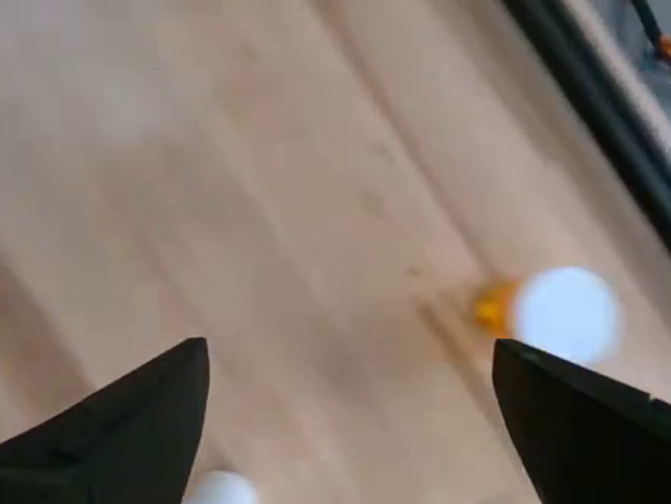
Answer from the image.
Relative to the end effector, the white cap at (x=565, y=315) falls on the right.
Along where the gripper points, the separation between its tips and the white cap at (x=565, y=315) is 97 millimeters.
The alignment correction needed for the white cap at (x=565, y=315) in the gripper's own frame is 98 millimeters right and 36 millimeters down.
